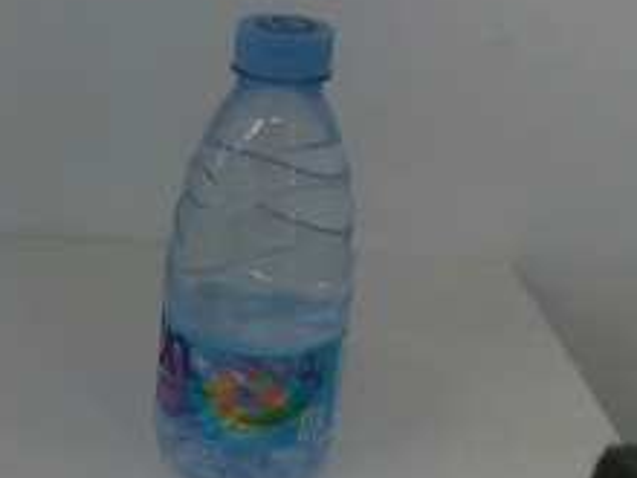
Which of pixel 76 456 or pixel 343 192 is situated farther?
pixel 76 456

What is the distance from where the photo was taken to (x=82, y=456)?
49.4cm

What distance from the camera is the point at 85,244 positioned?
66.0 centimetres

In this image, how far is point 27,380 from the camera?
1.755 ft

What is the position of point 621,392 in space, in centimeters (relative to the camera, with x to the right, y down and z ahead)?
(15.9, 8.2, 74.3)

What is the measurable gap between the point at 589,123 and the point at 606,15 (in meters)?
0.054

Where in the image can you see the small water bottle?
(256, 256)

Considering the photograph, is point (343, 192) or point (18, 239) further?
point (18, 239)

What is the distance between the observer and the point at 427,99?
0.653 m

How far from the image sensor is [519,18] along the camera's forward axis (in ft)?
2.105

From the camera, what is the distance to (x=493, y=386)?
586 mm

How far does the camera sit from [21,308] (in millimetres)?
590

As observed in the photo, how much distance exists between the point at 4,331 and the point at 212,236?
0.173 m

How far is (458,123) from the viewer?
2.167 ft

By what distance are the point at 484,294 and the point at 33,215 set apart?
0.747 feet

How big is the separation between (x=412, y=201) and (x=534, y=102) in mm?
75

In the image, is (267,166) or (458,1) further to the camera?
(458,1)

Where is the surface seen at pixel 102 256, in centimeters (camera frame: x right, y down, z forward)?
(-10.7, 0.9, 65.0)
